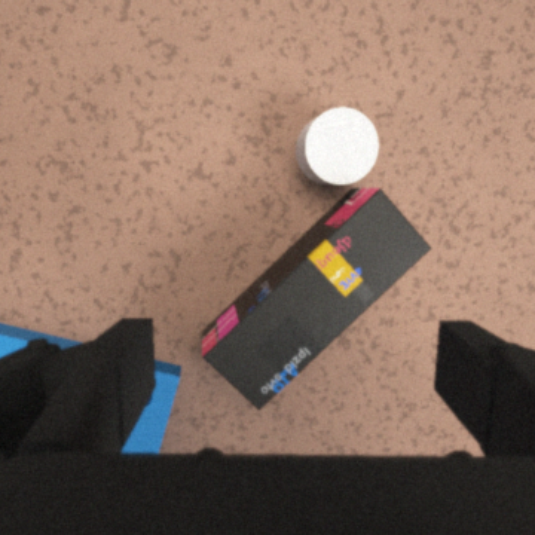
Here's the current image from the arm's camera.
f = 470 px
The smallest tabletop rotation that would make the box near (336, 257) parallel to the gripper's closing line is 44°.
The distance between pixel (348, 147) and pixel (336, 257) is 4.9 cm.
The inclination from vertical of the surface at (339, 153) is 90°.
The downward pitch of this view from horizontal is 78°.
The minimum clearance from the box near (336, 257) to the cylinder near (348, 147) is 0.5 cm.
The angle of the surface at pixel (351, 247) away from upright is 90°.
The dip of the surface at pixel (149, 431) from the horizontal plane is 0°.
